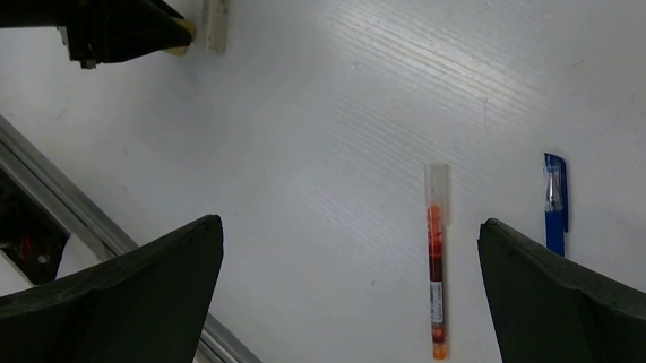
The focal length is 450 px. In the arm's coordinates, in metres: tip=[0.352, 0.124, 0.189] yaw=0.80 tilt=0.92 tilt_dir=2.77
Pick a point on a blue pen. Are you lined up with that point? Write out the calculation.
Blue pen: at (556, 167)
Spot straight below the gripper: (475, 186)
Error right in the picture ≈ 0.051 m
Error up in the picture ≈ 0.013 m
Picture right, in the arm's axes = (cos(yaw), sin(yaw)) = (cos(0.80), sin(0.80)) = (0.697, 0.717)
Picture up, in the arm's axes = (-sin(yaw), cos(yaw)) = (-0.717, 0.697)
Move = error right * picture right + error up * picture up = 0.051 * (0.697, 0.717) + 0.013 * (-0.717, 0.697) = (0.026, 0.046) m
Goal = tip + move = (0.352, 0.124) + (0.026, 0.046) = (0.378, 0.170) m
Distance to move = sqrt(0.026^2 + 0.046^2) = 0.053 m
Lined up (within 0.02 m)? 0.053 >= 0.02, so no
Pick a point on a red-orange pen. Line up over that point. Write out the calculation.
Red-orange pen: at (436, 172)
Spot straight below the gripper: (475, 186)
Error right in the picture ≈ -0.027 m
Error up in the picture ≈ 0.008 m
Picture right, in the arm's axes = (cos(yaw), sin(yaw)) = (cos(0.80), sin(0.80)) = (0.697, 0.717)
Picture up, in the arm's axes = (-sin(yaw), cos(yaw)) = (-0.717, 0.697)
Move = error right * picture right + error up * picture up = -0.027 * (0.697, 0.717) + 0.008 * (-0.717, 0.697) = (-0.025, -0.014) m
Goal = tip + move = (0.352, 0.124) + (-0.025, -0.014) = (0.327, 0.110) m
Distance to move = sqrt((-0.025)^2 + (-0.014)^2) = 0.029 m
Lined up before the move (within 0.02 m)? 0.029 >= 0.02, so no
